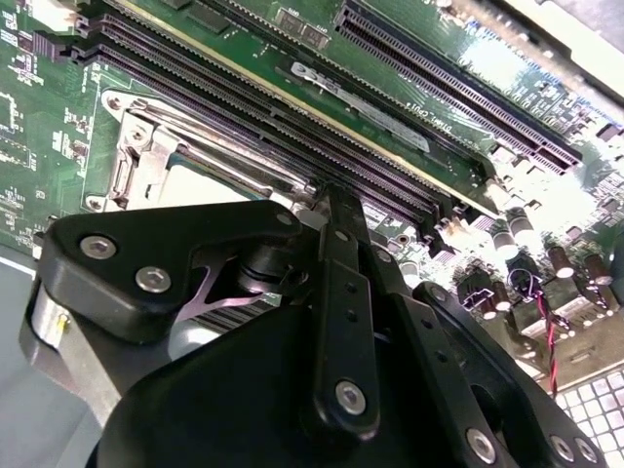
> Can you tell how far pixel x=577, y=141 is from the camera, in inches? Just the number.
5.1
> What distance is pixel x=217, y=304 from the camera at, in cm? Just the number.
10.4
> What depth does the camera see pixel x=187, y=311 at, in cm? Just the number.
9.5
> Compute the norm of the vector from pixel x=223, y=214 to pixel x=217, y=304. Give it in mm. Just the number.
25
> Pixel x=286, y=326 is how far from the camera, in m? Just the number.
0.083
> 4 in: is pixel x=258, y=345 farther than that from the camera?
nope
